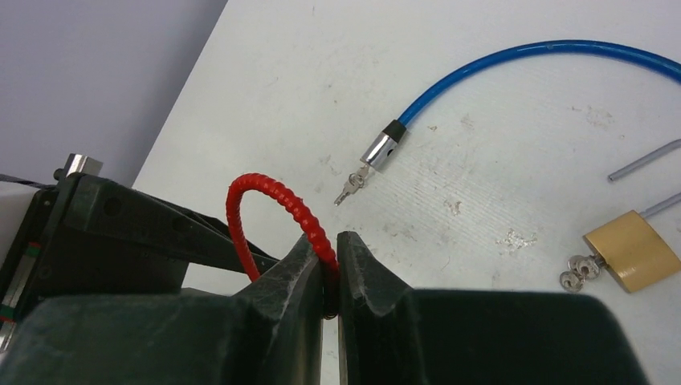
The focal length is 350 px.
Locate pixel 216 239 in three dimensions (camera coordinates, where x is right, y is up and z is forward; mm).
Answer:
(-63, -25, 181)

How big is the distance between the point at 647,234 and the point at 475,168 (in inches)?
6.09

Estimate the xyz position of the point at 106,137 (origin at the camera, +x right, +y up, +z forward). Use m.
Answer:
(-0.406, 0.095, 0.604)

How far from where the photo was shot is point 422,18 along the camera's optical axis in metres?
0.437

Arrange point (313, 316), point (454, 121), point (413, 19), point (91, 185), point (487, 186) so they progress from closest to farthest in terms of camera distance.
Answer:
point (313, 316)
point (91, 185)
point (487, 186)
point (454, 121)
point (413, 19)

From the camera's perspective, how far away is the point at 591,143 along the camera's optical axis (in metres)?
0.333

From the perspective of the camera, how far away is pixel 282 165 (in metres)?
0.496

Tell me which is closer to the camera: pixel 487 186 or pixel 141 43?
pixel 487 186

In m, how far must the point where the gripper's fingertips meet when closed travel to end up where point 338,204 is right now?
0.295

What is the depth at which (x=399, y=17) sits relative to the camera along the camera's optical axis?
17.74 inches

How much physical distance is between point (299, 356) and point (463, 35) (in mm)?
430

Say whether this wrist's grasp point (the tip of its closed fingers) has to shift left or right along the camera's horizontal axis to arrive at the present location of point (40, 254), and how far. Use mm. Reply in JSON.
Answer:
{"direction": "left", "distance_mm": 113}

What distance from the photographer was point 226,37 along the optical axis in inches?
23.45

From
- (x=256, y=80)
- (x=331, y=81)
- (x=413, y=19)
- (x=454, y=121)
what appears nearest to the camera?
(x=454, y=121)

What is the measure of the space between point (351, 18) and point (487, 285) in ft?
1.273

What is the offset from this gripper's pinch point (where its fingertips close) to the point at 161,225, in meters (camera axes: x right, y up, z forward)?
(-0.079, 0.002, 0.012)

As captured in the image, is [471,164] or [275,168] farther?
[275,168]

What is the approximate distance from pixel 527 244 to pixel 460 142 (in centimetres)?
12.7

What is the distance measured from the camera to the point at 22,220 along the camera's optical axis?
0.138 m

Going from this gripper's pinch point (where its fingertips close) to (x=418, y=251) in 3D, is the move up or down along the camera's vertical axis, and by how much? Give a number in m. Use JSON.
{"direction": "down", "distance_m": 0.048}

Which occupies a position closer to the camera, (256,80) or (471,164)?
(471,164)

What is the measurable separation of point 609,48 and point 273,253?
0.440 metres

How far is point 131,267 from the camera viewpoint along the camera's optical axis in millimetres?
161

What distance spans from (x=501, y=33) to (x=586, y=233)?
9.15 inches

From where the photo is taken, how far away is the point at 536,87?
0.364 meters

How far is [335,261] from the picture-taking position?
0.403 ft

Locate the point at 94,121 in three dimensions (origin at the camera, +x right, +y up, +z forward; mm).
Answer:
(-408, 118, 578)
